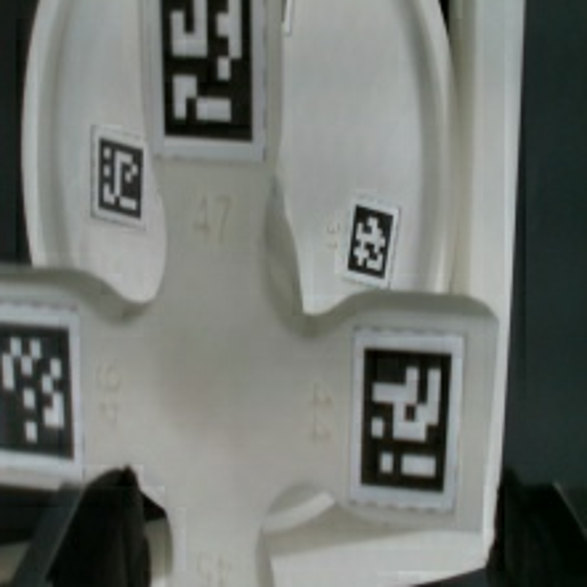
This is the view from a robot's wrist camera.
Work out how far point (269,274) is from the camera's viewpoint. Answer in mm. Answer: Looks like 99 mm.
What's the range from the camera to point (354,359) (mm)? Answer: Around 100 mm.
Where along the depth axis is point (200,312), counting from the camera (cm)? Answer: It's roughly 10.0 cm from the lens.
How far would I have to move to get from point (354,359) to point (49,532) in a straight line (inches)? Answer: About 2.5 in.
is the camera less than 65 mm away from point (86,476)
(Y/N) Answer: N.
